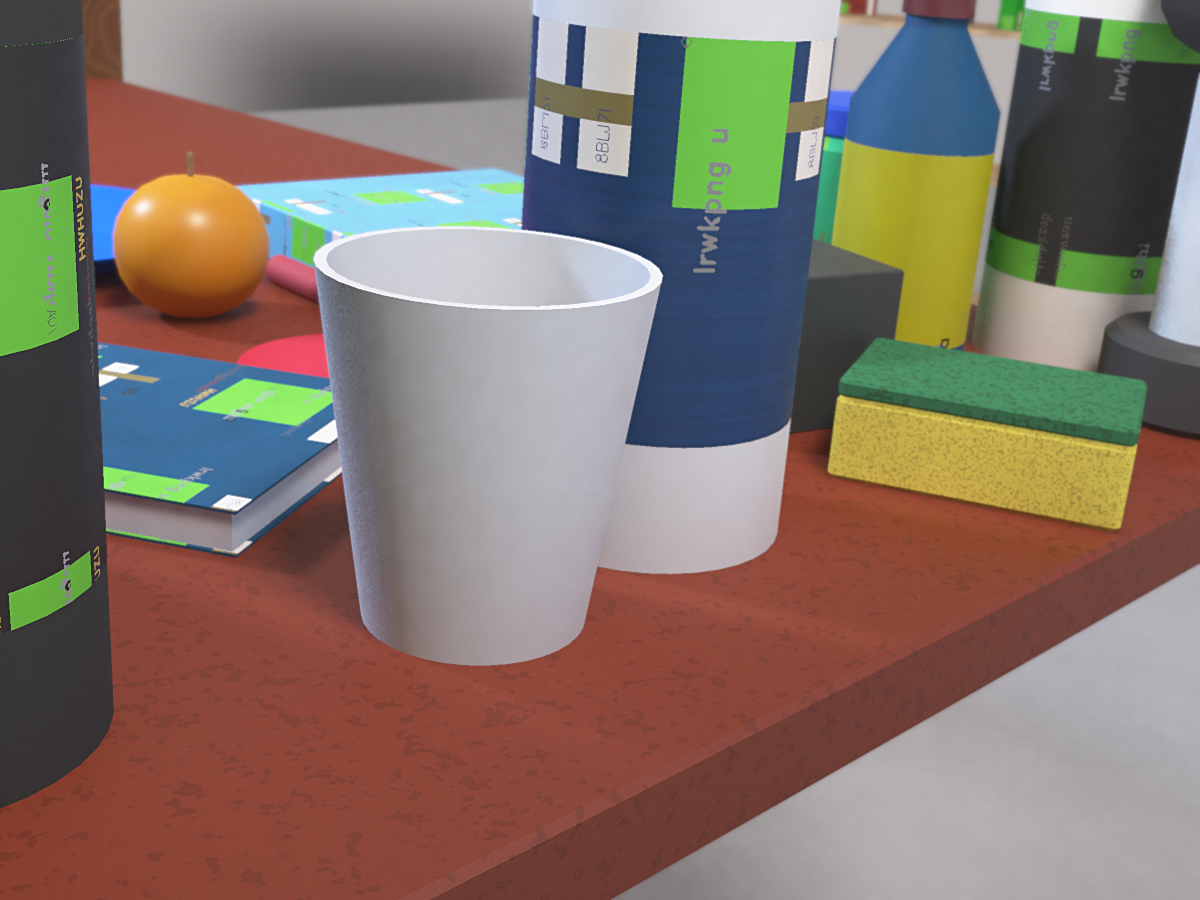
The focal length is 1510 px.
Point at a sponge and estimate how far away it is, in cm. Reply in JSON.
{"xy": [989, 432], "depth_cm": 51.2}
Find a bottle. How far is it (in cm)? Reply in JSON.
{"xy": [922, 168], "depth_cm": 62.2}
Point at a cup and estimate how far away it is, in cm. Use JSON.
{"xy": [480, 427], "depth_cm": 35.8}
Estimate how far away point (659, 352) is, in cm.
42.8
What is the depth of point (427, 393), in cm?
35.6
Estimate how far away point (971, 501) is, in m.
0.521
